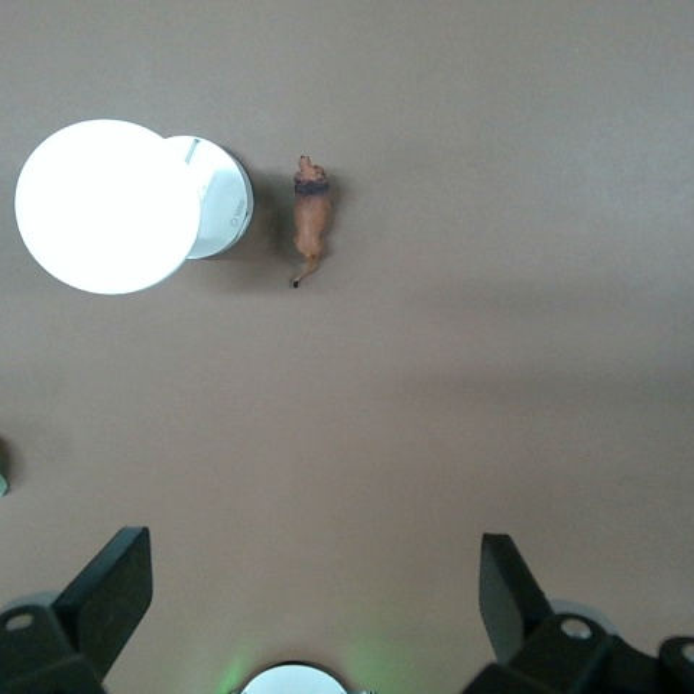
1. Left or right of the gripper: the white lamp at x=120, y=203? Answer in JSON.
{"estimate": "left"}
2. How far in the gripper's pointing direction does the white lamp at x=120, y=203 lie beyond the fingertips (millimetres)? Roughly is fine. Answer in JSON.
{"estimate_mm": 215}
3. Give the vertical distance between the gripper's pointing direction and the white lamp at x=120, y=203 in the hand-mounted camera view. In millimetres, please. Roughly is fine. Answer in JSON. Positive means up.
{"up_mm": 143}
